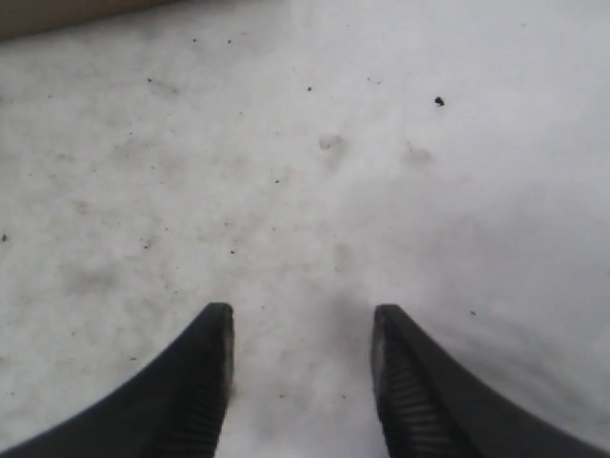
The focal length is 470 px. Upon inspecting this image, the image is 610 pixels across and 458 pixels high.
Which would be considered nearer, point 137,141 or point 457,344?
point 457,344

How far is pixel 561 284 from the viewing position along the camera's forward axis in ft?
0.554

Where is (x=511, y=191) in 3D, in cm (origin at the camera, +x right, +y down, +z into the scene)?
(7.6, -0.6, 17.4)

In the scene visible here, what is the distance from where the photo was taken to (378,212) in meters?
0.180

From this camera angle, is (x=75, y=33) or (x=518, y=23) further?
(x=75, y=33)

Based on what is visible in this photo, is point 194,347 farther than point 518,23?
No

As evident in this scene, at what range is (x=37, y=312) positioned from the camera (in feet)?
0.645

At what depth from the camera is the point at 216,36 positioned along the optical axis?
19.7 centimetres

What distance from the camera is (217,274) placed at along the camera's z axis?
18.7cm

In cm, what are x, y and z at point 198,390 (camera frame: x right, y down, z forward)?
(-1.9, 3.3, 8.5)

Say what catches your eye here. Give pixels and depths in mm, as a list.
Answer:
- white bench (287, 143): 188 mm

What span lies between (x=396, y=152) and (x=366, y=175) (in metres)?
0.014

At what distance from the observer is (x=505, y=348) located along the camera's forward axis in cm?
17.0

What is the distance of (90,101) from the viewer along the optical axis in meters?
0.202

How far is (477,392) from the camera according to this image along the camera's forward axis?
79mm

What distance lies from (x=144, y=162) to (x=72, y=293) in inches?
2.42

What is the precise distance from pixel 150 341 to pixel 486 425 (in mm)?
151

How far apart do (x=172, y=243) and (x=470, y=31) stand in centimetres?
14.4
